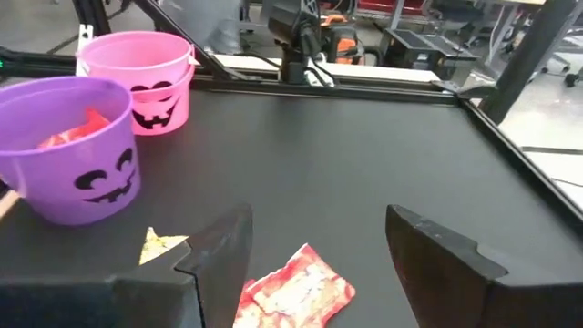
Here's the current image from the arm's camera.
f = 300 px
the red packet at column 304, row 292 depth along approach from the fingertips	5 in
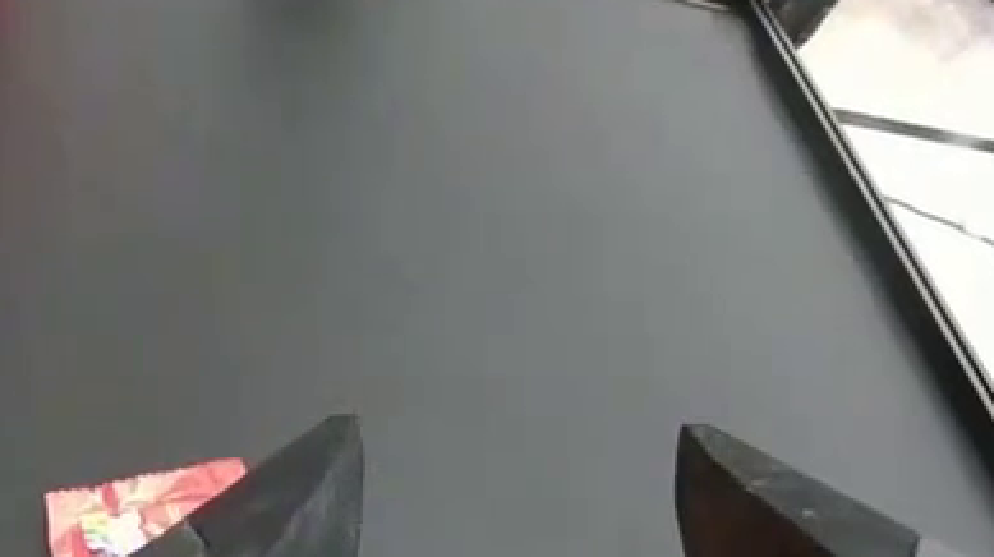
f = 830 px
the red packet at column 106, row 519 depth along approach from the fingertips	6 in
